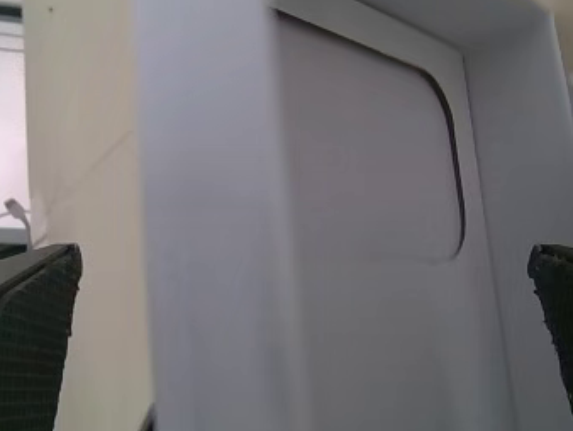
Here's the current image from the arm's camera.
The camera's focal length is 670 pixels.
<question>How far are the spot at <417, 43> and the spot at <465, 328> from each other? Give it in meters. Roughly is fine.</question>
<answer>0.06</answer>
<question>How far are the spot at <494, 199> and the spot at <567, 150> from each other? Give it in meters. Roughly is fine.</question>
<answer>0.02</answer>
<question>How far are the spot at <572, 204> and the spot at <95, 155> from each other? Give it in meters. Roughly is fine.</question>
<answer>0.32</answer>
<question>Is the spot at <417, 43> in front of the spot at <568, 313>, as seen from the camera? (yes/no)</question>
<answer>No</answer>
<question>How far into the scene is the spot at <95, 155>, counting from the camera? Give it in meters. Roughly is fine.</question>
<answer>0.40</answer>
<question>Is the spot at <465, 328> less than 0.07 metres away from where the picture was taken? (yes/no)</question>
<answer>No</answer>
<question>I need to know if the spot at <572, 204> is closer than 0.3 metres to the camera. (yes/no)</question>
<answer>Yes</answer>
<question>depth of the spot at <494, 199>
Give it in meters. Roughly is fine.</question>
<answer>0.14</answer>
